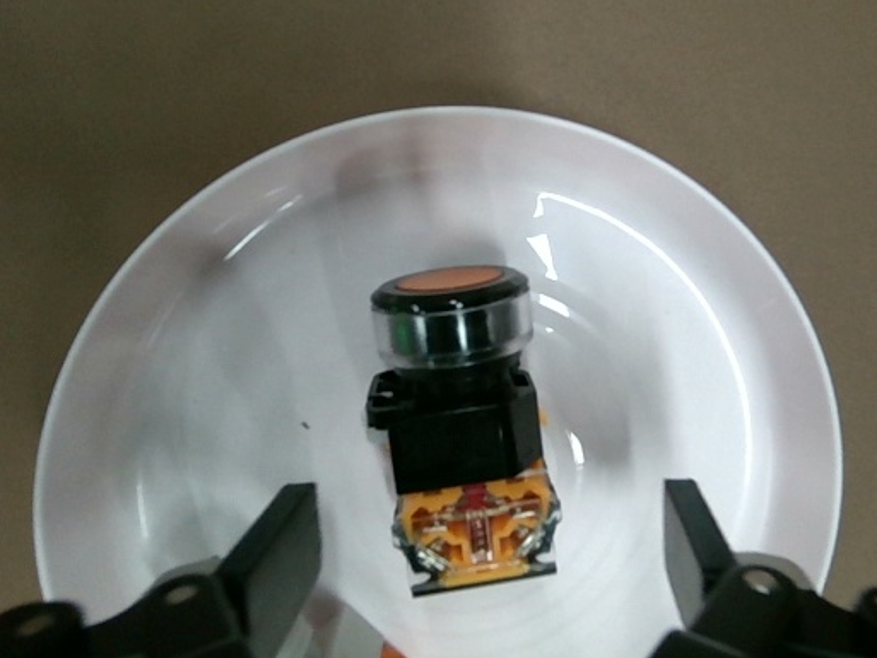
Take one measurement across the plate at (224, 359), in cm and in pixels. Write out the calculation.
Real span ≈ 17.4 cm
Edge pixels: (57, 387), (831, 387)
Apparent span = 831 - 57 = 774 px
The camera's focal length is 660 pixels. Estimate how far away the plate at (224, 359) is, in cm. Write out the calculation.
Distance = focal length × real span / apparent span = 660 × 17.4 / 774 = 14.8 cm
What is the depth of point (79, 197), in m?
0.150
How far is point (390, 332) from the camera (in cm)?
13.7
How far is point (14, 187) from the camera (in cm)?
14.9
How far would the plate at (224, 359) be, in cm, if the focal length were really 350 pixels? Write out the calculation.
Distance = focal length × real span / apparent span = 350 × 17.4 / 774 = 7.9 cm
